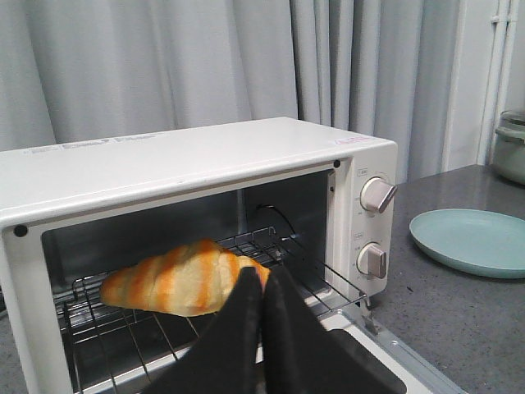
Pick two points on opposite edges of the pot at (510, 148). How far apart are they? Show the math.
Physical size ≈ 14.8 cm
Edge pixels: (508, 111), (508, 179)
Size in the image = 179 - 111 = 68 px
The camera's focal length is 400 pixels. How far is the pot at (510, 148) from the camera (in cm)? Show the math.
Distance = focal length × physical size / size in the image = 400 × 14.8 / 68 = 87.1 cm
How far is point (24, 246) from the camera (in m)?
0.261
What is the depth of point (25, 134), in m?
0.528
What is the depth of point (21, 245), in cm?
26.0
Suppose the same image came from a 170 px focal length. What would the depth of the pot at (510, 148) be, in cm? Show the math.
Distance = focal length × physical size / size in the image = 170 × 14.8 / 68 = 37.0 cm
